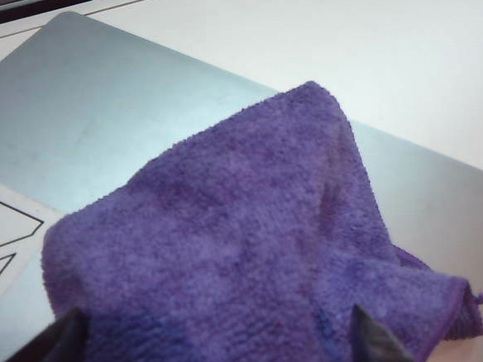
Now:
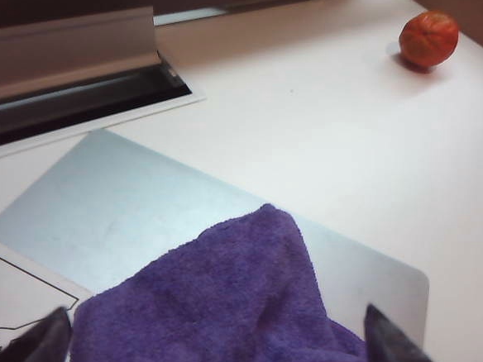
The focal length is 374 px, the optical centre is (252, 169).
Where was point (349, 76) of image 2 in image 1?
out of view
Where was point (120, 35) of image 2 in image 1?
out of view
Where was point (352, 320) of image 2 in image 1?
[421, 244]
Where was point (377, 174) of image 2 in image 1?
[434, 67]
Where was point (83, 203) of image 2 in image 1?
[47, 102]
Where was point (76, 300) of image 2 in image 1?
[40, 223]
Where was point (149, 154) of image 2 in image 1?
[134, 41]
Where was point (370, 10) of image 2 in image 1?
out of view
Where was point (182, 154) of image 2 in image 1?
[180, 48]
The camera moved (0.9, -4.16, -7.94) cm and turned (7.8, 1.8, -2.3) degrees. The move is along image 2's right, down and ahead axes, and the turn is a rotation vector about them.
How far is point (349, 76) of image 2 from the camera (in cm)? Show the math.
Match in image 1: out of view, so can't triangulate
Depth by eye ≈ 52.4 cm
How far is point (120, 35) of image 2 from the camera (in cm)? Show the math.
Match in image 1: out of view, so can't triangulate
Depth by eye ≈ 44.2 cm
